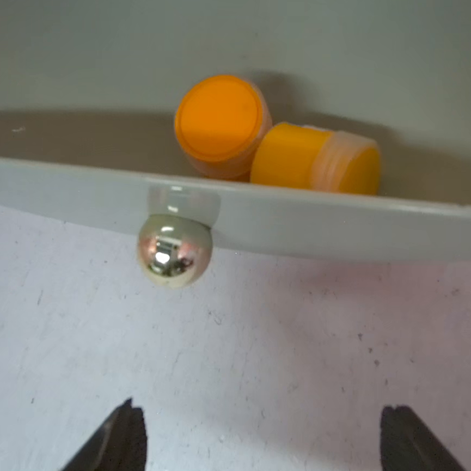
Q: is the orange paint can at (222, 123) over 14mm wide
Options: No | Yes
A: Yes
